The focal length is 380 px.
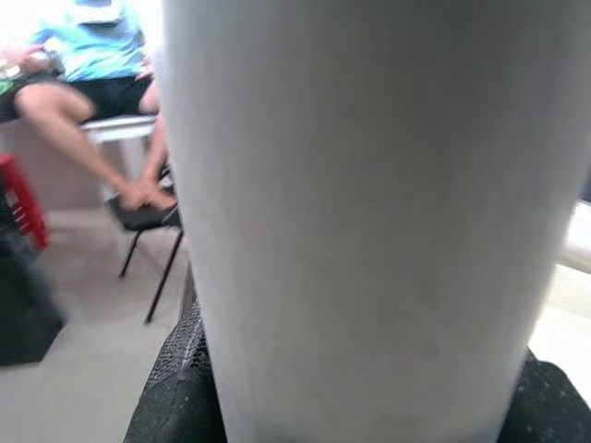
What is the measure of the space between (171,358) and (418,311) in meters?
0.041

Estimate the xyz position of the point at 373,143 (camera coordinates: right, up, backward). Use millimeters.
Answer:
(9, 9, -43)

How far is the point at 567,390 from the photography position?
6.2cm

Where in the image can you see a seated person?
(93,75)

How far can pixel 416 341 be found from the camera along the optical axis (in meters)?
0.054

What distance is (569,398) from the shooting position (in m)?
0.061

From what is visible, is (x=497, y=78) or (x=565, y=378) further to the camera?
(x=565, y=378)

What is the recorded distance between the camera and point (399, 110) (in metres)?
0.042

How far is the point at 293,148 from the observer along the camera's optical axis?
0.045 meters

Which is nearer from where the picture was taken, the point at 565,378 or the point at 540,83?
the point at 540,83

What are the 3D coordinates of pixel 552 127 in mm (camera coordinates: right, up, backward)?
(31, 11, -45)

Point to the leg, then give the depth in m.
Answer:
(369, 222), 0.047 m

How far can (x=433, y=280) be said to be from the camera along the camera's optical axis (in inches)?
1.95

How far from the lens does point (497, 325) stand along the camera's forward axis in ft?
0.183

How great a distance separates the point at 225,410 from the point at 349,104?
51mm

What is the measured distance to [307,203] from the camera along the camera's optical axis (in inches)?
1.86
